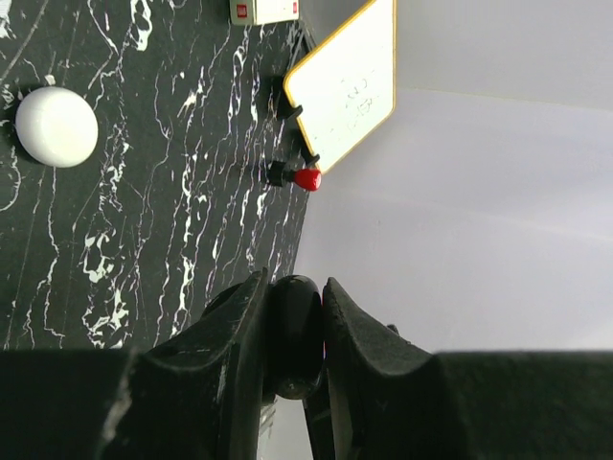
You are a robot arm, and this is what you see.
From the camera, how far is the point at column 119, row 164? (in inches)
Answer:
12.0 inches.
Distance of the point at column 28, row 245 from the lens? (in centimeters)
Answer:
24.5 centimeters.
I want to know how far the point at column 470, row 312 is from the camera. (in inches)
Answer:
29.0 inches.
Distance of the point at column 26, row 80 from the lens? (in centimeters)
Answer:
22.4 centimeters.
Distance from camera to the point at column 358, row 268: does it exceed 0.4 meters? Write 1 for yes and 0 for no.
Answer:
1
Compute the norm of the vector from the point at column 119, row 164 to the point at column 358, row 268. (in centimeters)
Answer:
58.8 centimeters.
